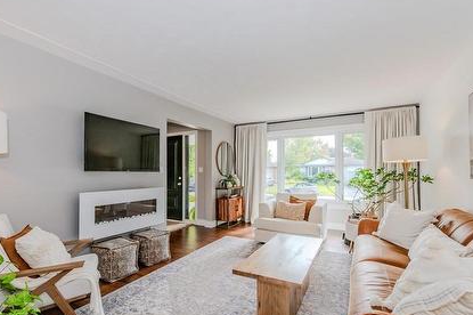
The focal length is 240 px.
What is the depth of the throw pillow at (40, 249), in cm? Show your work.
Endpoints: (33, 227), (60, 264)
Physical span ~ 33.4 cm
Span in the image = sqrt((60 - 33)**2 + (264 - 227)**2) = 46 px
Distance from the camera = focal length * physical span / span in the image = 240 * 33.4 / 46 = 174.3 cm
